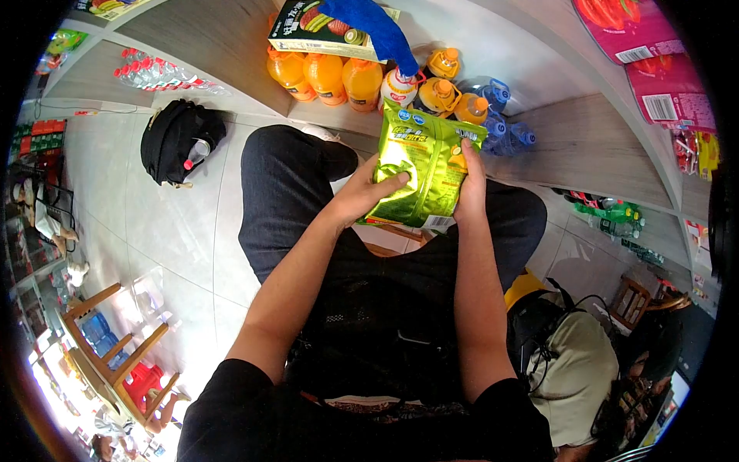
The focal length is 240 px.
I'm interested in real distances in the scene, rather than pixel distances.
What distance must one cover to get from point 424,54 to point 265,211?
22.02 inches

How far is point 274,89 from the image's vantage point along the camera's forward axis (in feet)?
1.718

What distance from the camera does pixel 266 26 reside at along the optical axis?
1.084ft

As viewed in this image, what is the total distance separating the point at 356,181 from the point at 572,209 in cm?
107.7

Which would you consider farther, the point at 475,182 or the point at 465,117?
the point at 465,117

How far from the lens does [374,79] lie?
0.455 metres

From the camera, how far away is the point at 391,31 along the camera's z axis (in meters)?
0.288

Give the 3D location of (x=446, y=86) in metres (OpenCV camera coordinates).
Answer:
(0.164, -0.304, 0.415)

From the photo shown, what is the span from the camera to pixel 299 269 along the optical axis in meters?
0.314

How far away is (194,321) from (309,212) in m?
1.197

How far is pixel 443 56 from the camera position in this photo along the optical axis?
41.3cm

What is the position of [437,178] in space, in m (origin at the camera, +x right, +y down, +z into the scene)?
(0.094, -0.072, 0.313)

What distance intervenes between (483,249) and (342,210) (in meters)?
0.215

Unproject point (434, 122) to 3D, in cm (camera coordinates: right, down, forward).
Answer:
(9.0, -14.8, 29.3)

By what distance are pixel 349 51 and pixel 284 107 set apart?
1.301 feet

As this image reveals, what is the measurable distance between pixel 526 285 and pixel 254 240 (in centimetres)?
97.8

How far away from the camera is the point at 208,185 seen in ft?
2.630

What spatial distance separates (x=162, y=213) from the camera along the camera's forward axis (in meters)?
0.749

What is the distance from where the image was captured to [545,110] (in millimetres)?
469
